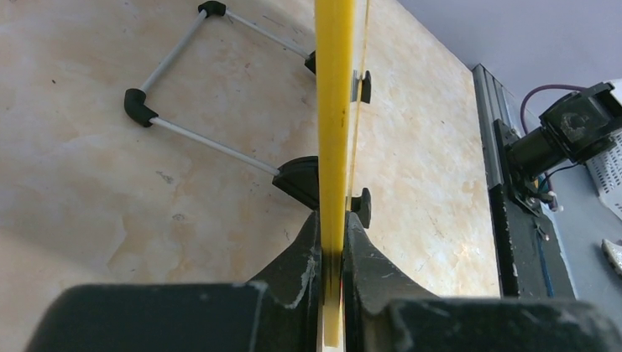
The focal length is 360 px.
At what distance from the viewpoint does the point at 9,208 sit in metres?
0.16

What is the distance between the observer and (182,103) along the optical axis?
0.806 ft

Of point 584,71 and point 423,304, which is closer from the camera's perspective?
point 423,304

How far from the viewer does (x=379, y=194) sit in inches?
12.62

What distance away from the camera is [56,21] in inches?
8.78

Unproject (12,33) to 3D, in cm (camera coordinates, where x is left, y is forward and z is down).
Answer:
(16.1, 20.4, -7.7)

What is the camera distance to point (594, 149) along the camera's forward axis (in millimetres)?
448

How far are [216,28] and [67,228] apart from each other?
0.20m

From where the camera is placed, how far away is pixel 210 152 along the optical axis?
0.24m

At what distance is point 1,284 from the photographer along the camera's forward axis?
0.15m

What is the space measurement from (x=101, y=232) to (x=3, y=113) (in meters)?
0.07

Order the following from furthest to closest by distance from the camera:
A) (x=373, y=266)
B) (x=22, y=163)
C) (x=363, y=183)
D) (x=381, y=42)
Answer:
(x=381, y=42) → (x=363, y=183) → (x=22, y=163) → (x=373, y=266)

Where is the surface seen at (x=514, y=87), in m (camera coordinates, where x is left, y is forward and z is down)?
(-0.461, 0.788, -0.200)

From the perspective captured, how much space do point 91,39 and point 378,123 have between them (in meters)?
0.26

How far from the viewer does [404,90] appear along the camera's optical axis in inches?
18.42

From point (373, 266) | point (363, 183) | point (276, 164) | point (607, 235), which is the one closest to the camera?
point (373, 266)

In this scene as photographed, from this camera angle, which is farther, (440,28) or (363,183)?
(440,28)

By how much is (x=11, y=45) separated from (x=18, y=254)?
0.12 meters

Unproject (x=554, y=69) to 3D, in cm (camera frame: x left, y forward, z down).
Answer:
(-52.3, 74.1, -22.8)

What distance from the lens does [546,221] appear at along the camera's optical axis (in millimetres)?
493

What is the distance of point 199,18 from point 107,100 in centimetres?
12.1

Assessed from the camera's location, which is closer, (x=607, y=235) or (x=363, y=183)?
(x=363, y=183)

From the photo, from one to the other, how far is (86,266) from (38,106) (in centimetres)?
8.9
